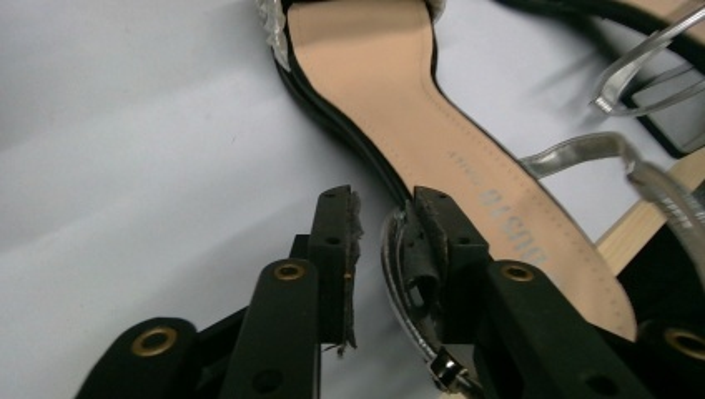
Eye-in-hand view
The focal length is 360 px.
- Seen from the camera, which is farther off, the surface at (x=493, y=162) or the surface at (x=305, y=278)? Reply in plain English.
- My answer is the surface at (x=493, y=162).
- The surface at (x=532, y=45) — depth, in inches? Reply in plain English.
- That's 8.9 inches.
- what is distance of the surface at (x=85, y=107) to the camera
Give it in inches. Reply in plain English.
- About 5.7 inches from the camera.
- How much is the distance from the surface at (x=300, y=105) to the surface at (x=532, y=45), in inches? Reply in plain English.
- It comes to 6.2 inches.
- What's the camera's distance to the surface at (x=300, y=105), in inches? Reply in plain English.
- Around 6.6 inches.
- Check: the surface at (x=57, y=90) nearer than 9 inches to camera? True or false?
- true
